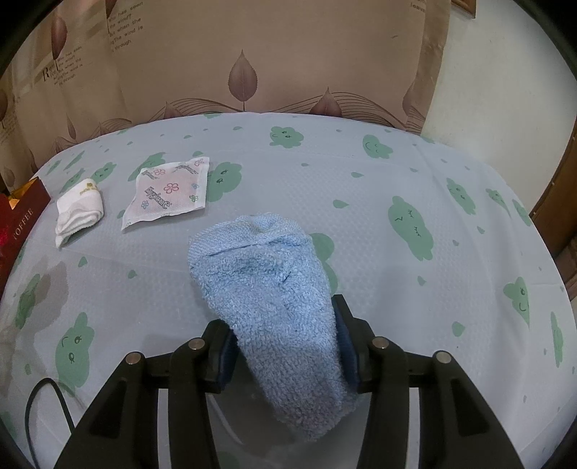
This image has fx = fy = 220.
Looking at pixel (415, 268) and pixel (255, 357), the camera sits closer to pixel (255, 357).
Looking at pixel (239, 231) and pixel (440, 177), the camera sits closer to pixel (239, 231).
Looking at pixel (344, 333) and pixel (321, 198), the camera sits closer to pixel (344, 333).
From the viewpoint of this photo, pixel (124, 241) is 15.3 centimeters away.
